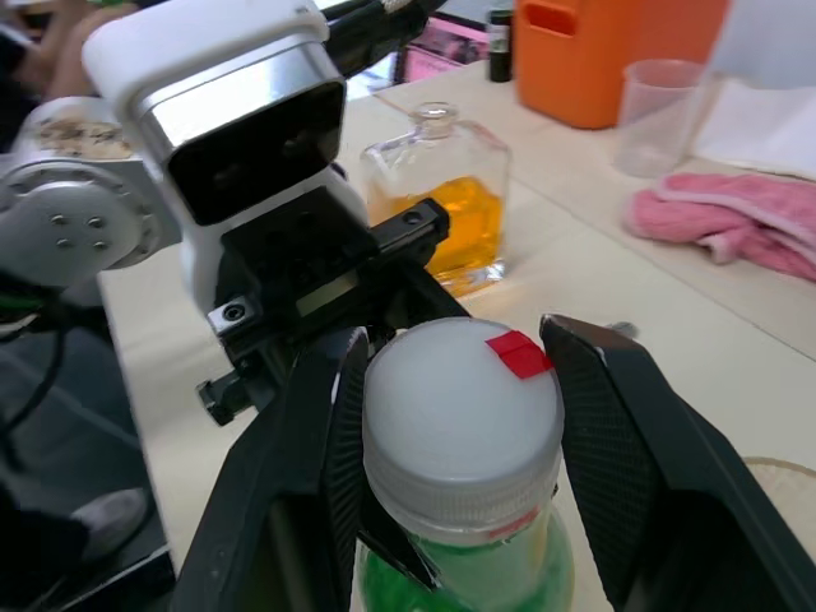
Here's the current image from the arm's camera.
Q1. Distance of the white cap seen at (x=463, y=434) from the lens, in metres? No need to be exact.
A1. ~0.08 m

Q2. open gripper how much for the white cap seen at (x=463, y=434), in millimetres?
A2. ~32 mm

